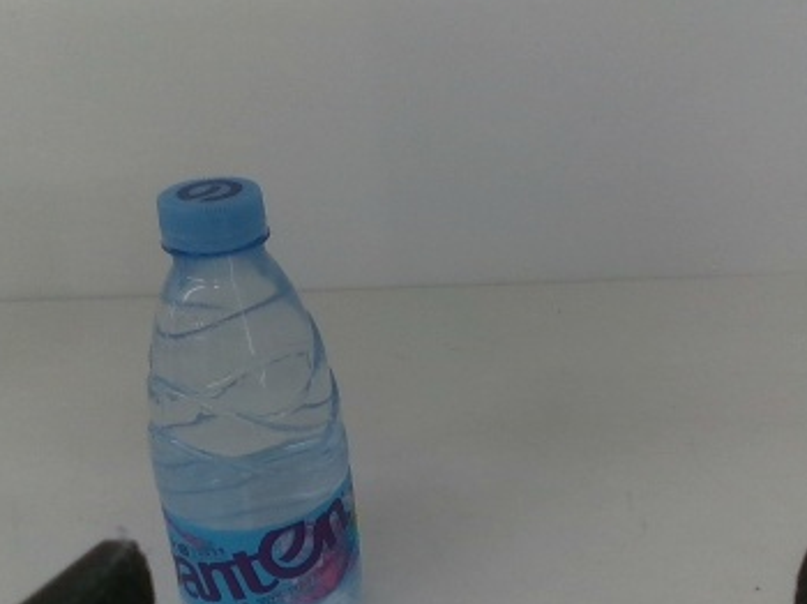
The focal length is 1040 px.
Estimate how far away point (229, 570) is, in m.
0.344
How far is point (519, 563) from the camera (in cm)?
40.8
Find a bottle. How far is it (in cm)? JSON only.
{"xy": [250, 464], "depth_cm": 32.8}
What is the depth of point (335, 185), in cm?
62.7
